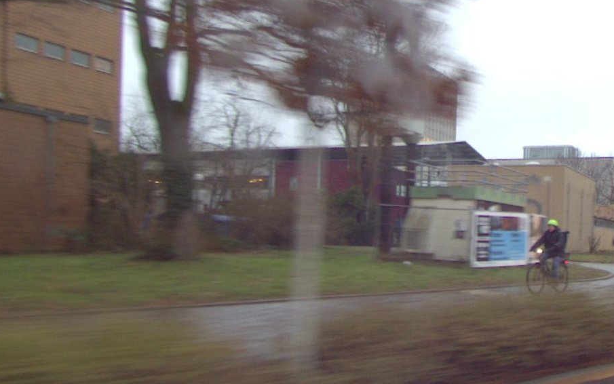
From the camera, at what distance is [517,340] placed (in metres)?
6.59

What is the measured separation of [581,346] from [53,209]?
72.1 ft

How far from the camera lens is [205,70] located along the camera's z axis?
608 centimetres

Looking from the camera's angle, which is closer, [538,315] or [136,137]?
[538,315]

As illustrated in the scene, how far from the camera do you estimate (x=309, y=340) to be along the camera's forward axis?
19.7 feet

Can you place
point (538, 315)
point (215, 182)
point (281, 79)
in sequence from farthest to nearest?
point (215, 182)
point (538, 315)
point (281, 79)

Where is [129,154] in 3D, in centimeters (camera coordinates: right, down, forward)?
(-684, -136, 2839)

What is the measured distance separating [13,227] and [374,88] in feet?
62.2

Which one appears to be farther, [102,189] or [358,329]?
[102,189]

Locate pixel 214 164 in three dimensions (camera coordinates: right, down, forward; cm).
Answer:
(-303, -86, 2381)

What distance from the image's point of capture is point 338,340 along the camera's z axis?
6164 mm

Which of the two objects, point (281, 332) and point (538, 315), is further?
point (538, 315)

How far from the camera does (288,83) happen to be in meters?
6.32

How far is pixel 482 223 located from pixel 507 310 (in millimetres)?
13624

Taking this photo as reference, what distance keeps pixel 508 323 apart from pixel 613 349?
2.10 meters

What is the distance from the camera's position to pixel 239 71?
596 centimetres

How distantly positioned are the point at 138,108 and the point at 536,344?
20869 millimetres

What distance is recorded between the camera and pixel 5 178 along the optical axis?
24.4 m

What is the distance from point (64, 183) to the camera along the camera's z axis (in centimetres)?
2597

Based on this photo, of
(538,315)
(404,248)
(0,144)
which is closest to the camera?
(538,315)

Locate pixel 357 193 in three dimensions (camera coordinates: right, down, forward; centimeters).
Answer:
(378, 6, 4897)

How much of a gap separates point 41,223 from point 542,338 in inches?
756

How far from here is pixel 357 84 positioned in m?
5.84
